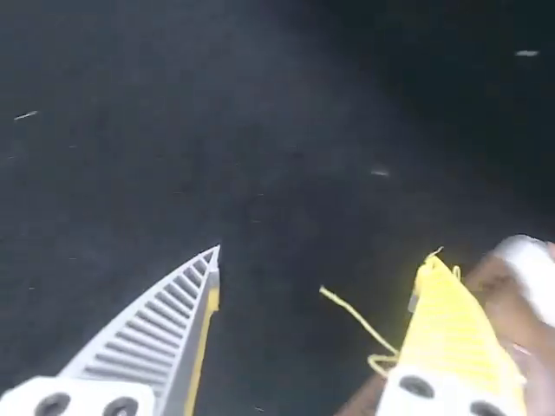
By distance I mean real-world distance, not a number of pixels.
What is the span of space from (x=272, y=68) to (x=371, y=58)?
68mm

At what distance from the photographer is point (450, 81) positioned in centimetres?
27.2

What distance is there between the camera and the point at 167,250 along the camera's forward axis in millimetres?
239

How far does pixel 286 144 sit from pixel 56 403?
0.20 m

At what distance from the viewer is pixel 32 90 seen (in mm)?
259

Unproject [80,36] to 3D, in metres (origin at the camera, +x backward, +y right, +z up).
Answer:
(-0.268, -0.127, 0.113)

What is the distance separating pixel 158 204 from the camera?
0.24 meters

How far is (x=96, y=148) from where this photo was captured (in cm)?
25.1

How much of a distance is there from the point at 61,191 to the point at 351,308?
0.19m

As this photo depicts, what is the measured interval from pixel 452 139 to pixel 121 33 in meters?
0.23

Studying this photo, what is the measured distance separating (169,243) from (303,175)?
0.09 m

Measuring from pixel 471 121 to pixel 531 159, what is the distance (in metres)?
0.05

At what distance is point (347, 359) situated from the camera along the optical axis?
236mm

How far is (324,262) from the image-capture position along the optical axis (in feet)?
0.80

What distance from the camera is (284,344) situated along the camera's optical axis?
233 millimetres

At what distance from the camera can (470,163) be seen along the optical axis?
261 mm

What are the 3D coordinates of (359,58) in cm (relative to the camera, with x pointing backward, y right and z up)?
(-26.9, 6.3, 9.9)

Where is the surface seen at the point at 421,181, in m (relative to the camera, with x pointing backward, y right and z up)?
(-0.255, 0.100, 0.014)
